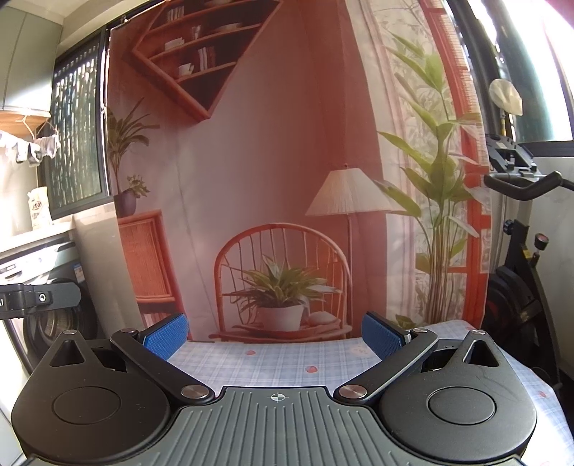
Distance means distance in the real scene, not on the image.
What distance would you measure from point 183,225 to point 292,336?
475 millimetres

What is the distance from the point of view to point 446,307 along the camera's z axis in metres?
0.727

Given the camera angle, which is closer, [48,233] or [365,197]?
[365,197]

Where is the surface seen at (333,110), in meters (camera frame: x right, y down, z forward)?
(0.155, -0.374, 0.635)

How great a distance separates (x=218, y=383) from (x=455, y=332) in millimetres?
618

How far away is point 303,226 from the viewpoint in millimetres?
725

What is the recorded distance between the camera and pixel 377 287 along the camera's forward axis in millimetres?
752

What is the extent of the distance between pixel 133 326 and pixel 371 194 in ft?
4.555

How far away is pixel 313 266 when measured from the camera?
0.752 m

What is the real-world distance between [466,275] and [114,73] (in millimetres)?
1383

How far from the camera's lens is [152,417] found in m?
0.045

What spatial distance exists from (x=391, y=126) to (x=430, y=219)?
0.936ft

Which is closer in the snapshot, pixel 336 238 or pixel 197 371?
pixel 197 371

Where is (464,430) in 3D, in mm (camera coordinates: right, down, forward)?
(39, 37, 35)

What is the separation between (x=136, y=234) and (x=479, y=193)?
3.596 feet

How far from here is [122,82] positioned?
2.217 feet

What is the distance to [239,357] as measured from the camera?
662mm

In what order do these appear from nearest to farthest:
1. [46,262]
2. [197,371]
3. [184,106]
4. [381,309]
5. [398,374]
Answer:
[398,374]
[197,371]
[184,106]
[381,309]
[46,262]

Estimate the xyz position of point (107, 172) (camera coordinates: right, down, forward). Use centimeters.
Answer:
(-95.5, -44.6, 125.9)

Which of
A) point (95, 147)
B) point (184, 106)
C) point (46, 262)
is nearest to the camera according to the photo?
point (184, 106)

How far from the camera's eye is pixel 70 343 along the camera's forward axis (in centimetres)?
6.9

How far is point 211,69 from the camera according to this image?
2.093ft

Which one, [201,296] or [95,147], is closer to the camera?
[201,296]
